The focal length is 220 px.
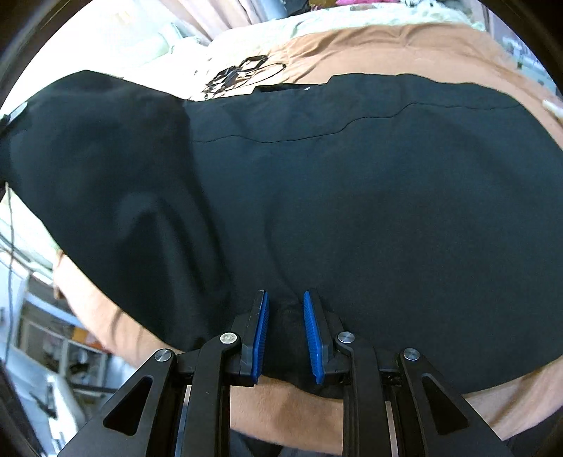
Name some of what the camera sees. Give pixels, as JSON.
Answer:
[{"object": "bedspread", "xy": [386, 53]}]

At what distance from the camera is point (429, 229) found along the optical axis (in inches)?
4.87

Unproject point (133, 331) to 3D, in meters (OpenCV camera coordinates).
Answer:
(-0.155, 0.092, 0.168)

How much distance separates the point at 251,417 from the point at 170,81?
114.9cm

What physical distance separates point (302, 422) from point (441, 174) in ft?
0.659

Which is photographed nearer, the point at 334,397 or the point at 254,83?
the point at 334,397

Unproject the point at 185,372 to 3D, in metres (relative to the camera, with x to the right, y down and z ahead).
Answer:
(-0.036, 0.048, 0.063)

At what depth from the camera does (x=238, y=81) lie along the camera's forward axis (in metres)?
0.580

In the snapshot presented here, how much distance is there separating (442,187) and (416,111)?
0.107 metres

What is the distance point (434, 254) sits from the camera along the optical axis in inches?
4.60

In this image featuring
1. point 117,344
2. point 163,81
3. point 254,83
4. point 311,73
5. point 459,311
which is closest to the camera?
point 459,311

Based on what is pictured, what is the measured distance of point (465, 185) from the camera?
0.124 m

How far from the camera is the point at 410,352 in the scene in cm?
6.7

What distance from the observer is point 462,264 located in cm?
10.7

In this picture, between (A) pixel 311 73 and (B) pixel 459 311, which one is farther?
(A) pixel 311 73

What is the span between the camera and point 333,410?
0.093 m

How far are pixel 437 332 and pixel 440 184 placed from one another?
108 mm

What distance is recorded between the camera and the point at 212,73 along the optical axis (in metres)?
0.671
